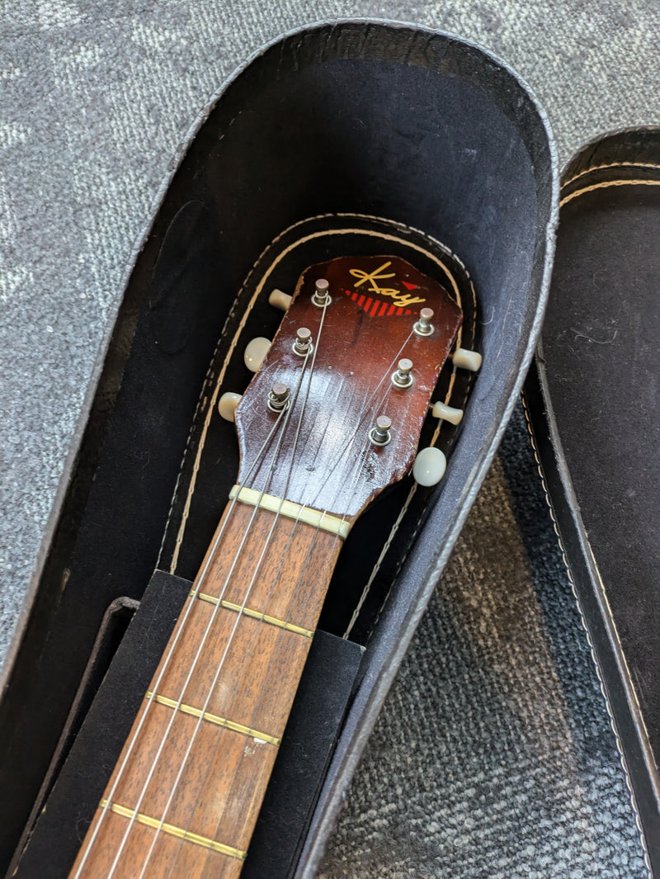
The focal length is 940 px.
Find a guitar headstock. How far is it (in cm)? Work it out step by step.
Position in the image: (346, 383)
Opposite edges: (285, 499), (407, 262)
Apparent size = sqrt((407 - 285)**2 + (499 - 262)**2) = 267 px
Real size ~ 10.4 cm
Depth = focal length * real size / apparent size = 940 * 10.4 / 267 = 36.6 cm
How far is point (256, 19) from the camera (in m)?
0.498
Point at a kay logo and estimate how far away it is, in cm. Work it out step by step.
Position in the image: (384, 290)
Opposite edges: (350, 269), (425, 301)
Apparent size = sqrt((425 - 350)**2 + (301 - 269)**2) = 82 px
Real size ~ 3.4 cm
Depth = focal length * real size / apparent size = 940 * 3.4 / 82 = 39.0 cm
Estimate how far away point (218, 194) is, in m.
0.368
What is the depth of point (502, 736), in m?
0.374
